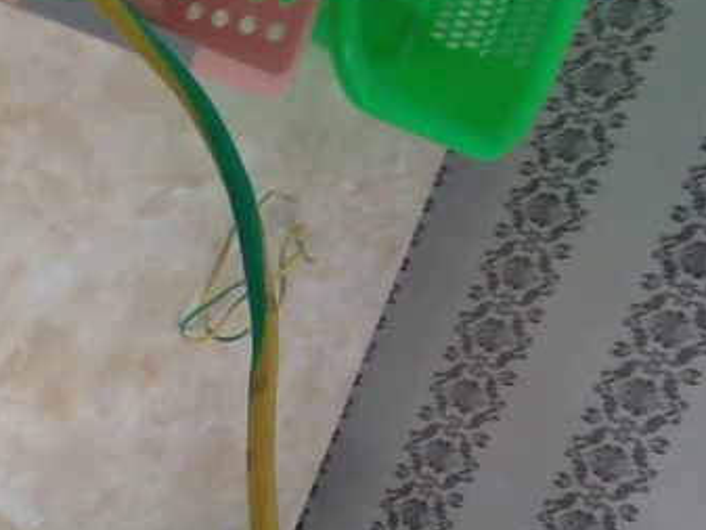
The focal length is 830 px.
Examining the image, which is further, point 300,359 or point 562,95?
point 562,95

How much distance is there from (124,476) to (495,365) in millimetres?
370

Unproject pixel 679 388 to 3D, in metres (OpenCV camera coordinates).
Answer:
(0.258, 0.099, 0.678)

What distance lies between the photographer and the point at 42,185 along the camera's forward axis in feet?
1.21

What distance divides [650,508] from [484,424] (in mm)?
148

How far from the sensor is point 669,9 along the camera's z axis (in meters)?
0.73

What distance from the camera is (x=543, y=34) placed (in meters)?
0.56

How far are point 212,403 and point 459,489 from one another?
0.29 metres

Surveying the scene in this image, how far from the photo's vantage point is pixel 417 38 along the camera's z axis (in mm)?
580

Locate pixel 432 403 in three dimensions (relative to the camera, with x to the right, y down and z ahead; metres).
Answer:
(0.072, 0.128, 0.766)

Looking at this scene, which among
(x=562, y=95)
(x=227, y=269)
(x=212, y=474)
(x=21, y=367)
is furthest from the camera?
(x=562, y=95)

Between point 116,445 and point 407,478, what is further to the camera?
point 407,478

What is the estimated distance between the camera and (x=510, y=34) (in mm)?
568

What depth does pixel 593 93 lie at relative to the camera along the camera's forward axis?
0.74 metres

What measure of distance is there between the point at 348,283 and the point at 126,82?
0.963 ft

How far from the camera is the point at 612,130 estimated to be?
0.73 metres

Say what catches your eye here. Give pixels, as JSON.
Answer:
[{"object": "yellow-and-green cable", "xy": [244, 214]}]

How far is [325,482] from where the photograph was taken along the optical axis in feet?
2.62
